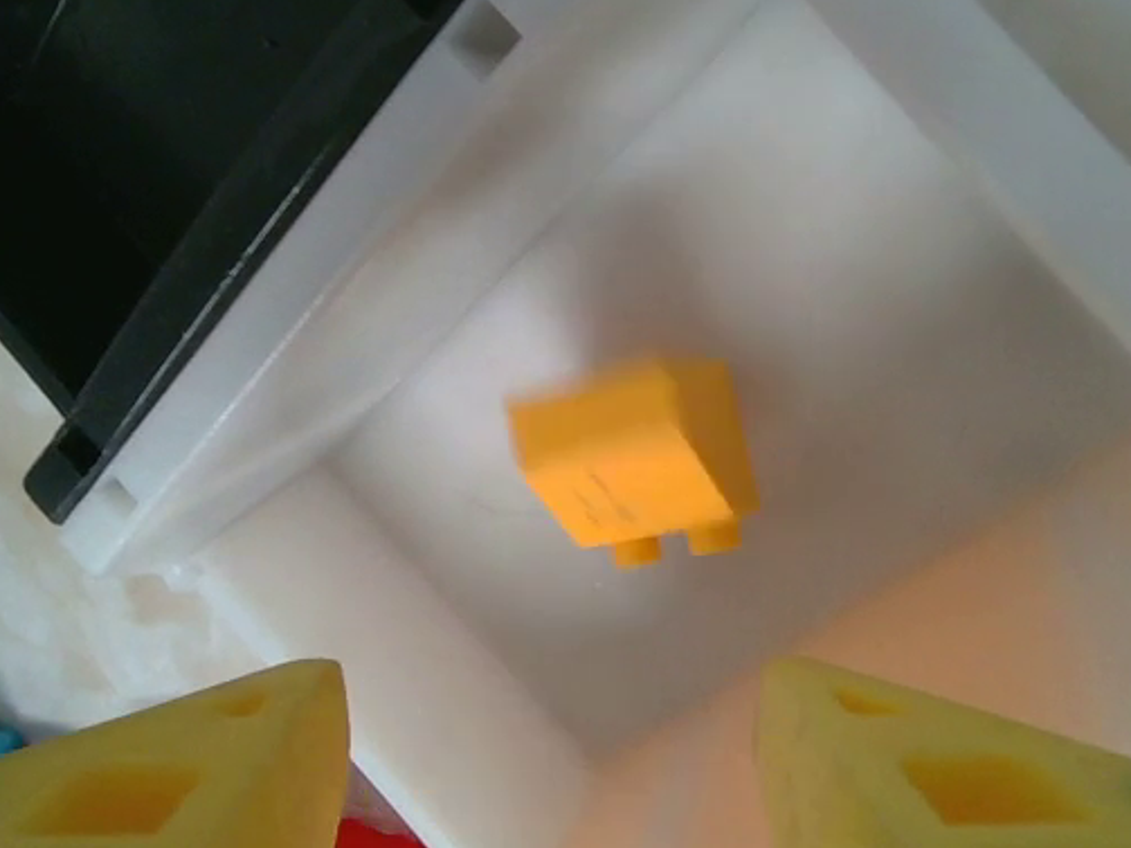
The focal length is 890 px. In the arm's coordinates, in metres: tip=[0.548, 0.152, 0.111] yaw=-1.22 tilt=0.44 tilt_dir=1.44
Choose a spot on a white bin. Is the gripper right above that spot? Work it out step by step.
White bin: at (994, 113)
Where the gripper would land: (685, 496)
Gap right in the image ≈ 0.037 m
Gap up in the image ≈ 0.059 m
Image right, in the arm's axes = (cos(yaw), sin(yaw)) = (cos(-1.22), sin(-1.22)) = (0.344, -0.939)
Image up, in the arm's axes = (-sin(yaw), cos(yaw)) = (0.939, 0.344)
Move = gap right · image right + gap up · image up = 0.037 · (0.344, -0.939) + 0.059 · (0.939, 0.344) = (0.068, -0.014) m
Goal = tip + move = (0.548, 0.152) + (0.068, -0.014) = (0.616, 0.138) m
Length of the move = √(0.068² + (-0.014)²) = 0.069 m
Lined up (within 0.02 m)? 0.069 ≥ 0.02, so no
